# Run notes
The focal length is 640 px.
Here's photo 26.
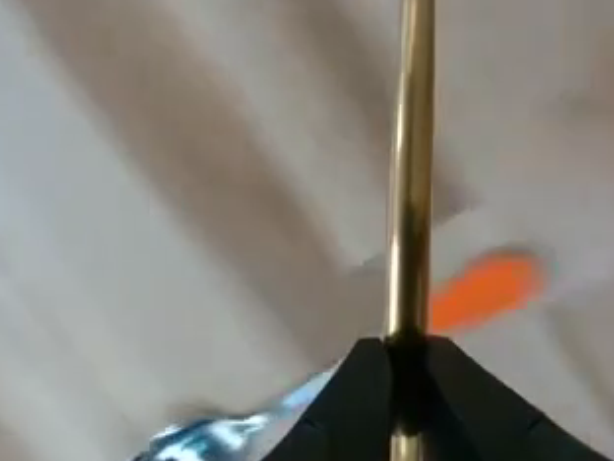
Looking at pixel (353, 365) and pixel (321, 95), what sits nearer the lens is pixel (353, 365).
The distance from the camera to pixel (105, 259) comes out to 9 inches.
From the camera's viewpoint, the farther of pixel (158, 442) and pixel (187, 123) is pixel (158, 442).
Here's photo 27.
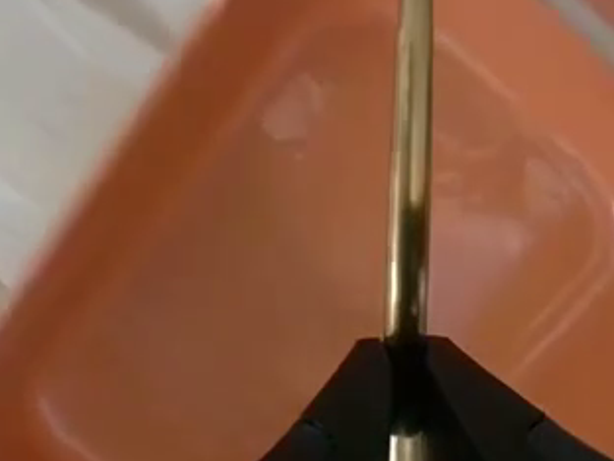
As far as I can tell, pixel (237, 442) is 8 inches from the camera.
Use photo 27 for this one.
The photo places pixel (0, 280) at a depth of 8 inches.
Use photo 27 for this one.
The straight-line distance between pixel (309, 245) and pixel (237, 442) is 3 inches.
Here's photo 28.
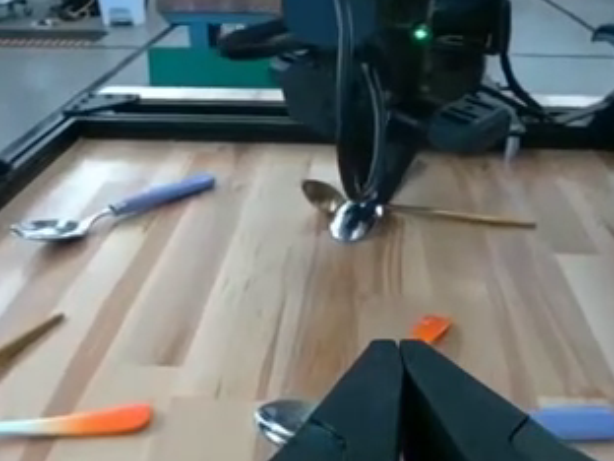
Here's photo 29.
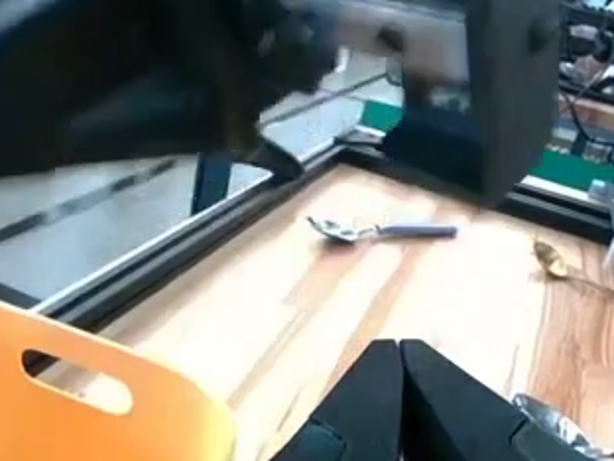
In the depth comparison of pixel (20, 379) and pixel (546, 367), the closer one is pixel (20, 379).
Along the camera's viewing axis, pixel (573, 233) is 26 inches out.
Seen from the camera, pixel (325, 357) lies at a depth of 15 inches.
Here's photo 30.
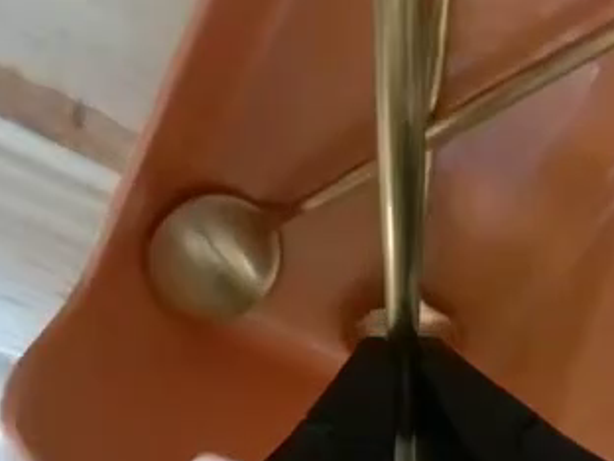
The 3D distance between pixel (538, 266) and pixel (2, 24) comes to 7 inches.
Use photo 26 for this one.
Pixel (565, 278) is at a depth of 7 inches.
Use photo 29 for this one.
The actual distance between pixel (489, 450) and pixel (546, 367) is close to 15 inches.
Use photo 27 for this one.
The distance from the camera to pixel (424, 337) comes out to 4 inches.
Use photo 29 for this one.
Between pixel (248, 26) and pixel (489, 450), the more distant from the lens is pixel (248, 26).
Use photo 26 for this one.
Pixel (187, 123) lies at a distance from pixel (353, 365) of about 5 inches.
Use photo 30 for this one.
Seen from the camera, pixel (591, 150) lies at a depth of 7 inches.
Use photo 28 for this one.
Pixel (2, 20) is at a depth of 191 inches.
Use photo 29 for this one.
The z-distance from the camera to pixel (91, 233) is 95 inches.
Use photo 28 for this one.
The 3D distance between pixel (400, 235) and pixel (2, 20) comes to 204 inches.
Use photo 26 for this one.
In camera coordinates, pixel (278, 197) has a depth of 8 inches.
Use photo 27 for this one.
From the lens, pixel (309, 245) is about 7 inches away.
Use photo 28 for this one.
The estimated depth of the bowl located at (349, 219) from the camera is 18 inches.
